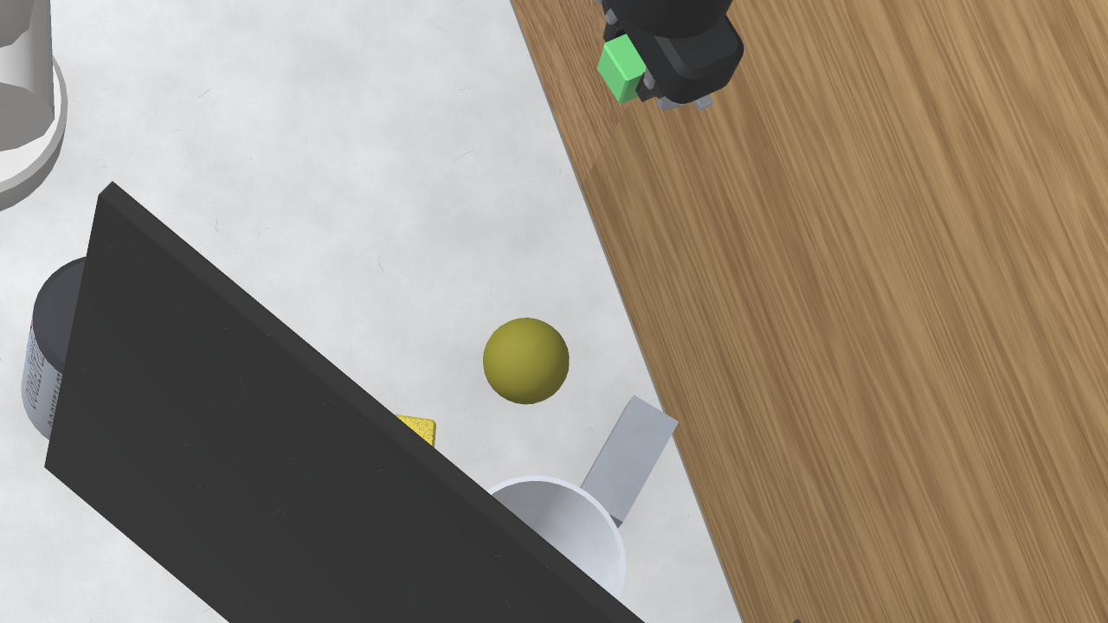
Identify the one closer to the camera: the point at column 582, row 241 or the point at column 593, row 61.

point at column 582, row 241

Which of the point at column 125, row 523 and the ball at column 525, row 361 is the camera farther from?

ball at column 525, row 361

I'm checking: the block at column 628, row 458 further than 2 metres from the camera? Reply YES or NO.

NO

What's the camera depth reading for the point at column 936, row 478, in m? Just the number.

2.04

